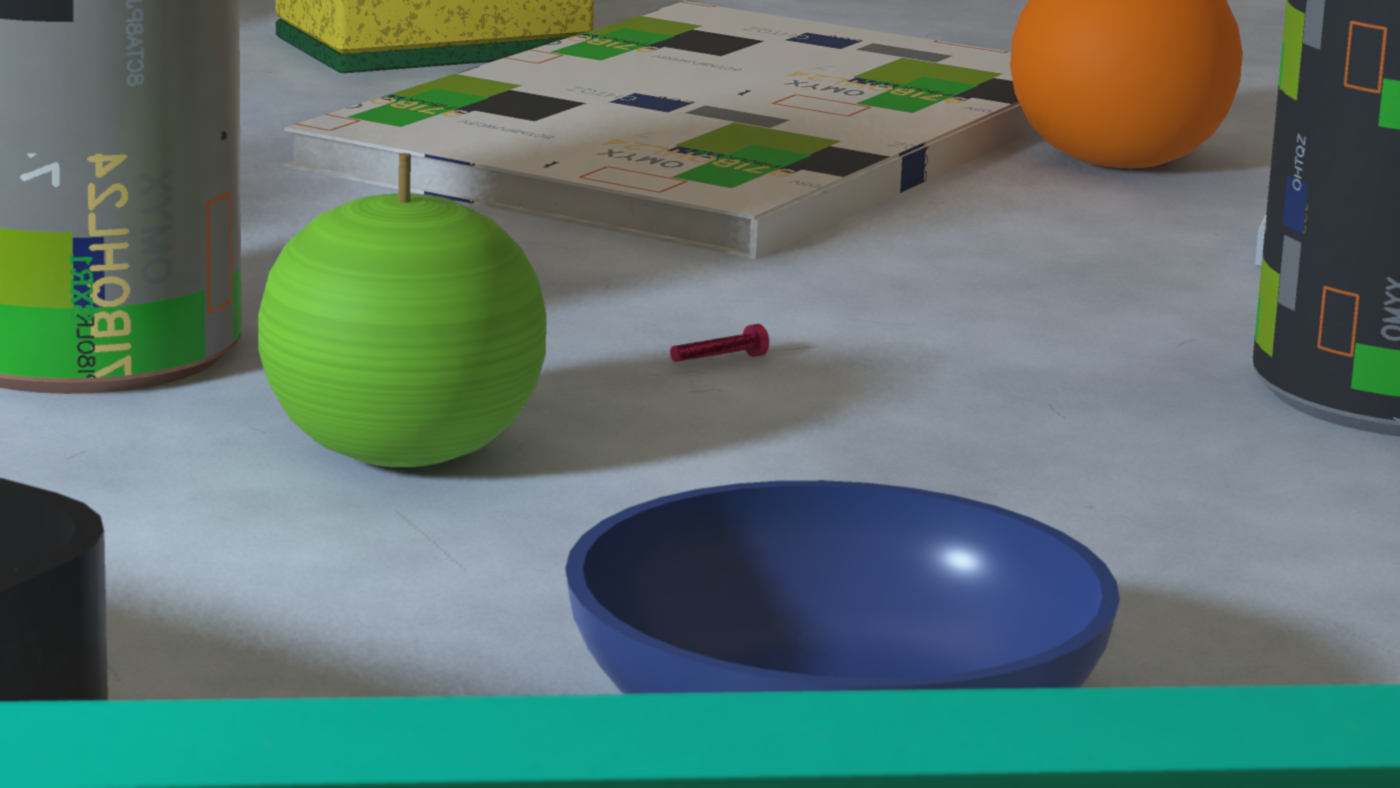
In this picture, how far from the camera is the surface at (1110, 96)?
37 in

In this picture, how far from the camera is the book at (685, 126)?
38 in

In this picture, how far from the camera is the bowl at (836, 593)?
24 in

In this picture, how far from the camera is the sponge at (425, 30)?
42 in

In this picture, how far from the camera is the bolt at (724, 345)?
31 in

